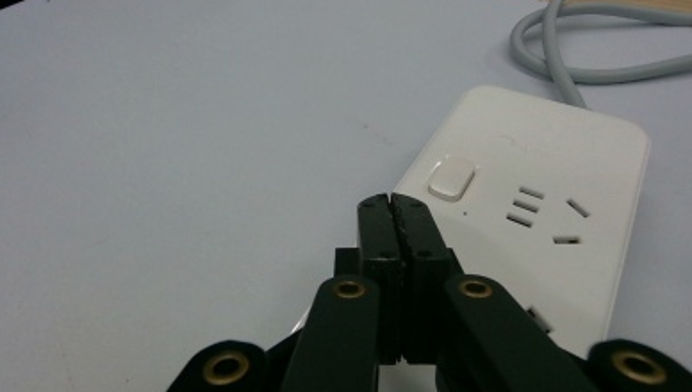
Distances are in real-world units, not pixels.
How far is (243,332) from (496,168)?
0.104m

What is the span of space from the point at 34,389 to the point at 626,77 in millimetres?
286

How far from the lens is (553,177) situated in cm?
12.8

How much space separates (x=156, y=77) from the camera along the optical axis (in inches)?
10.00

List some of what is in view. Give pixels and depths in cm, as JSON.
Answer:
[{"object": "white power strip", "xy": [530, 220], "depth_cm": 11.8}]

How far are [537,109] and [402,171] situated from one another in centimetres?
6.1

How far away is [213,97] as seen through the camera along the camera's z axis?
0.232 m

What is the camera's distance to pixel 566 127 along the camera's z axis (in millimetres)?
143

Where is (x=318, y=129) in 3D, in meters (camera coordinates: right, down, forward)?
(-0.014, -0.035, 0.201)

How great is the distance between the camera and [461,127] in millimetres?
149

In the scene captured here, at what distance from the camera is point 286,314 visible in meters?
0.136

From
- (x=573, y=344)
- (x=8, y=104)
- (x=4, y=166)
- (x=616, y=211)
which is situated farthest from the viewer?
(x=8, y=104)

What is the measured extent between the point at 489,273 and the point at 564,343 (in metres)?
0.025

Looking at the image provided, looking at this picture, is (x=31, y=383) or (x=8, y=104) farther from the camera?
(x=8, y=104)

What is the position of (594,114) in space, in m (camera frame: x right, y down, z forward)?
(0.096, -0.031, 0.146)

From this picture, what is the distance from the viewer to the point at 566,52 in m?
0.222

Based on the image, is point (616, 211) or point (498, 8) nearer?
point (616, 211)

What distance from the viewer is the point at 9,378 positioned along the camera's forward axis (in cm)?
13.2
